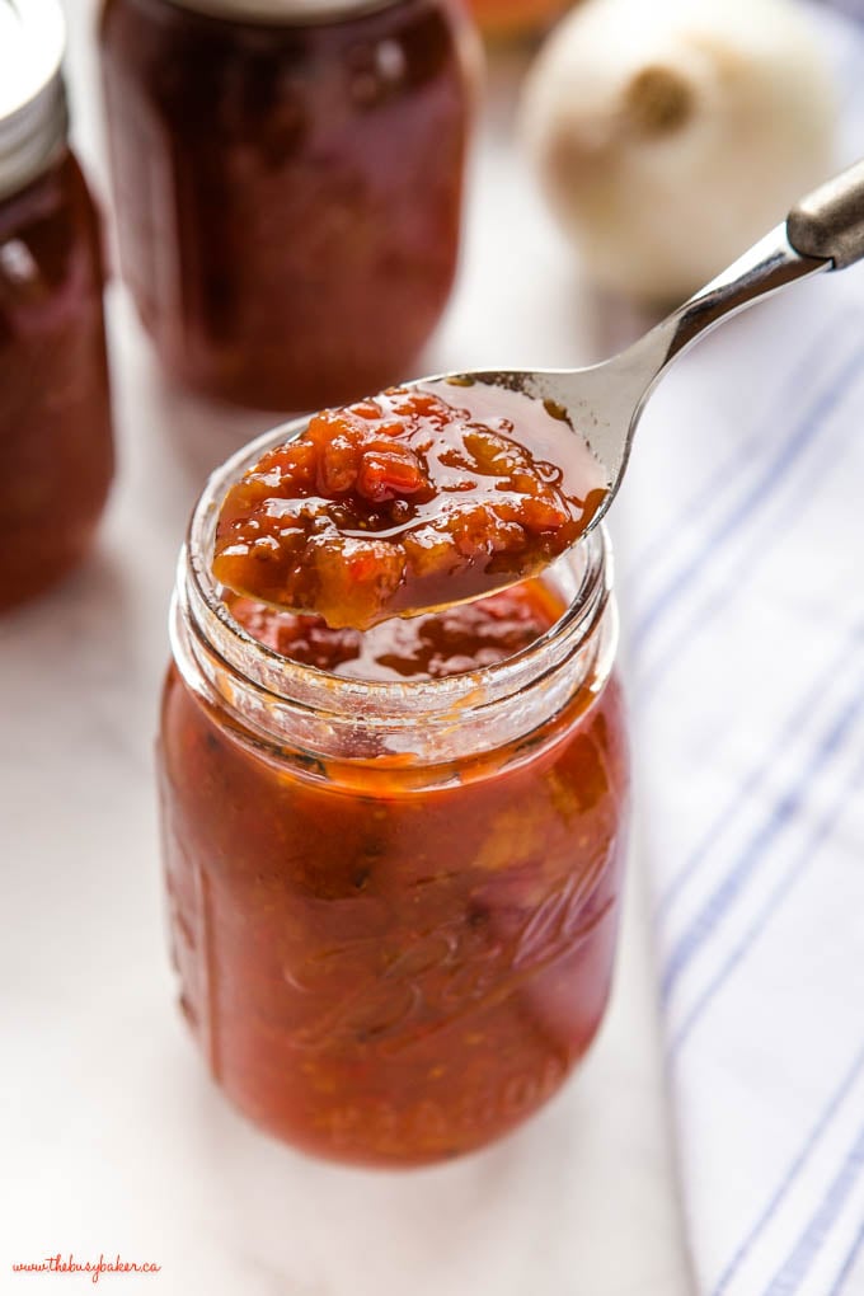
how much behind the mason jar near (393, 864) is the point at (760, 905)
I need it in cm. 10.4
Which one is closer to the lens, the jar rim near (376, 693) or the point at (794, 101), in this image? jar rim near (376, 693)
what is distance of the point at (88, 1051) to the camera
I need it in cm. 53.1
depth of the point at (112, 762)
I need it in cm. 58.1
